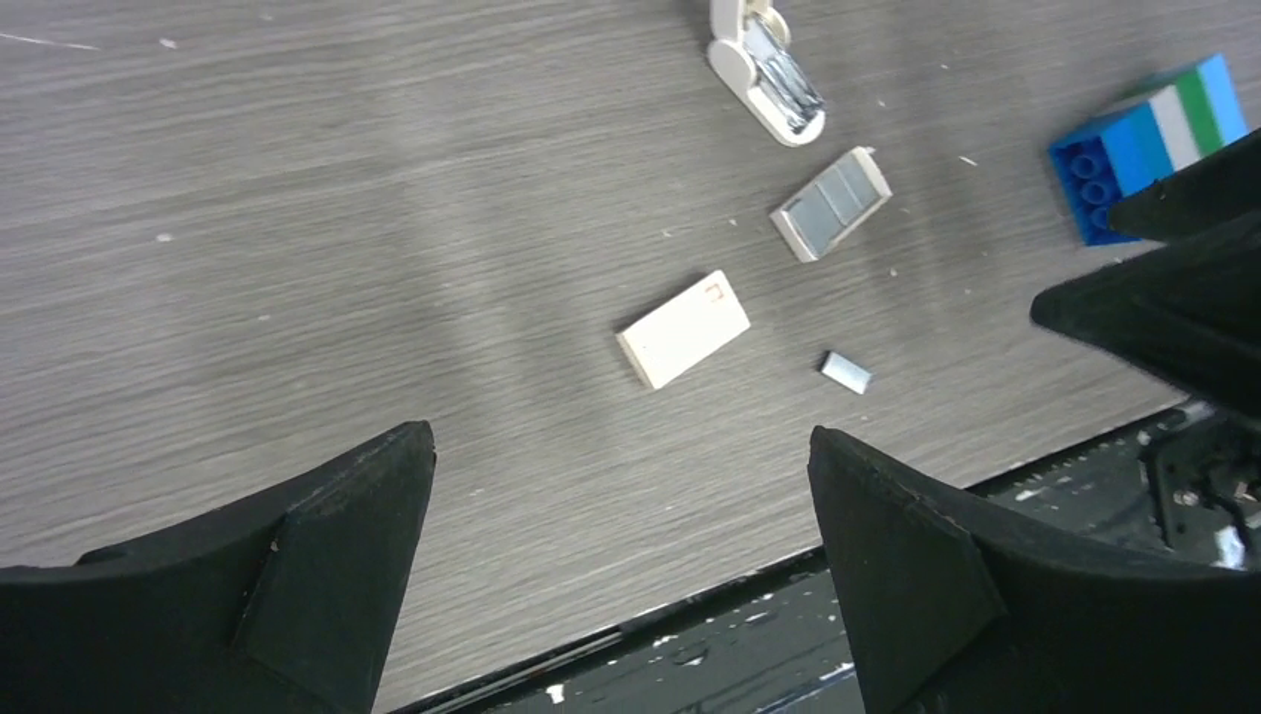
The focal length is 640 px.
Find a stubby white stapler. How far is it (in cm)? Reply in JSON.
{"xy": [750, 60], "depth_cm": 28.5}
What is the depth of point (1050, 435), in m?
0.38
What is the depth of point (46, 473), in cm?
23.9
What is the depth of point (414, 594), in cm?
27.9
